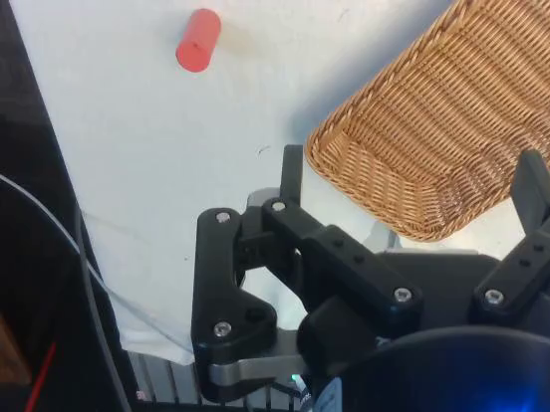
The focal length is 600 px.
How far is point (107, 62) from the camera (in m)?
0.59
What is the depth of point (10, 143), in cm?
160.5
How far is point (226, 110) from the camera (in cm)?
63.0
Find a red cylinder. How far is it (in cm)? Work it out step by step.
Position in the image: (197, 44)
Edges: (184, 34), (214, 47)
Span in pixels = √((214 - 184)² + (47 - 34)²) = 33 px
Physical span ≈ 2.7 cm
Depth = focal length × physical span / span in pixels = 600 × 2.7 / 33 = 49.1 cm
